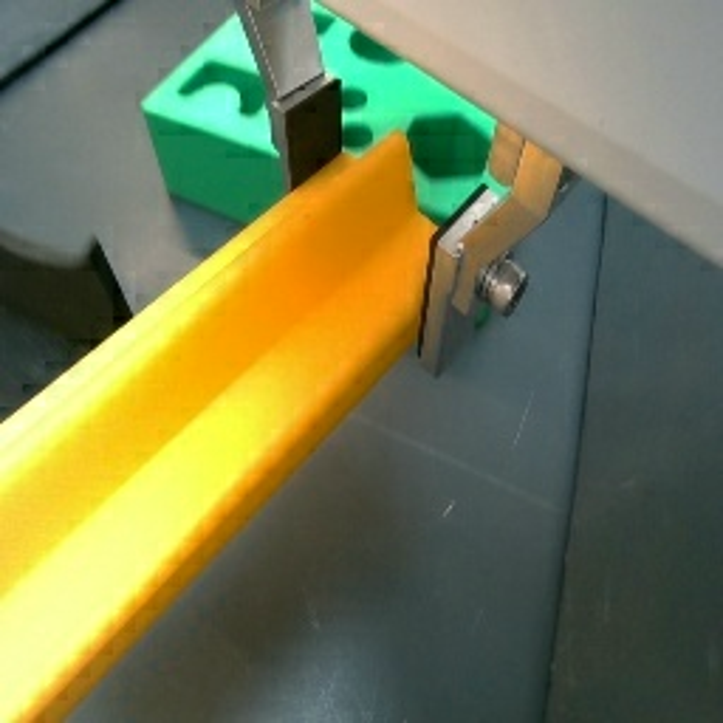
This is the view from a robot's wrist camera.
Input: Pick the farther one: the point at (38, 588) or the point at (49, 204).
(A) the point at (38, 588)
(B) the point at (49, 204)
Output: (B) the point at (49, 204)
Input: Camera distance of the point at (184, 125)?
(A) 10.5 in
(B) 21.1 in
Output: (A) 10.5 in
Input: Compare the depth of the point at (433, 283) and the point at (269, 667); which is closer to the camera?
(A) the point at (433, 283)
(B) the point at (269, 667)
Output: (A) the point at (433, 283)
Input: Estimate depth: the point at (354, 247).
(A) 4.0 in
(B) 2.7 in
(C) 5.9 in
(D) 1.8 in
Output: (C) 5.9 in
Input: distance camera the point at (295, 122)
(A) 19.3 in
(B) 5.7 in
(C) 12.8 in
(D) 8.5 in
Output: (B) 5.7 in
Input: How distant is the point at (295, 122) from the point at (354, 247)?
(A) 1.4 in
(B) 2.4 in
Output: (A) 1.4 in
Input: how far between the point at (184, 125) and the point at (269, 667)
(A) 9.0 in
(B) 2.7 in
(C) 4.9 in
Output: (A) 9.0 in
Input: How long would a straight line from the point at (49, 204) to the point at (38, 588) be?
(A) 10.9 in
(B) 15.7 in
(C) 32.5 in
(D) 22.6 in
Output: (A) 10.9 in
